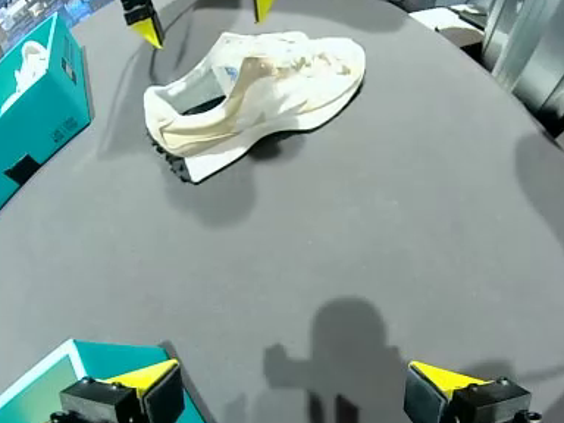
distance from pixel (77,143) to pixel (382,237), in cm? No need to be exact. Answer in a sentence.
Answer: From pixel (77,143) to pixel (382,237) it is 49 centimetres.
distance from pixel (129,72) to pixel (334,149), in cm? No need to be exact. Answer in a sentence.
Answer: From pixel (129,72) to pixel (334,149) it is 42 centimetres.
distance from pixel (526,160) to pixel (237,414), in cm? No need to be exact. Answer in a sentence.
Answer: From pixel (526,160) to pixel (237,414) it is 48 centimetres.
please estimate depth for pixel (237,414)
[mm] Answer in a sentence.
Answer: From the viewpoint of this photo, pixel (237,414) is 253 millimetres away.
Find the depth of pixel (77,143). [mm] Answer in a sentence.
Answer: In this image, the depth of pixel (77,143) is roughly 439 millimetres.
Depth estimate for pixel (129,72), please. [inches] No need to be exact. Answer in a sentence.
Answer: The camera sees pixel (129,72) at a depth of 20 inches.
